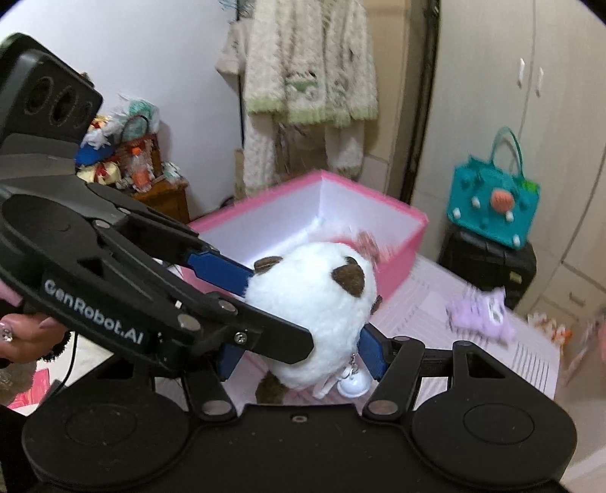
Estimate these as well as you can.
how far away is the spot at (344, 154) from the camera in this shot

120.2 cm

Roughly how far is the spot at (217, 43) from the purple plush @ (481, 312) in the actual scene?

152.0 cm

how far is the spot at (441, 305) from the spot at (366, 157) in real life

103.6 cm

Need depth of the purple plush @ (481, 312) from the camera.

33.1 cm

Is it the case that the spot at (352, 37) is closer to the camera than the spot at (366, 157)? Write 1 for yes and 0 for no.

1

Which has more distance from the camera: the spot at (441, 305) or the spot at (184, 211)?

The spot at (184, 211)

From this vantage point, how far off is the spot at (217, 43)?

105.1 cm

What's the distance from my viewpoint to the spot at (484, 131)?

74.4 cm

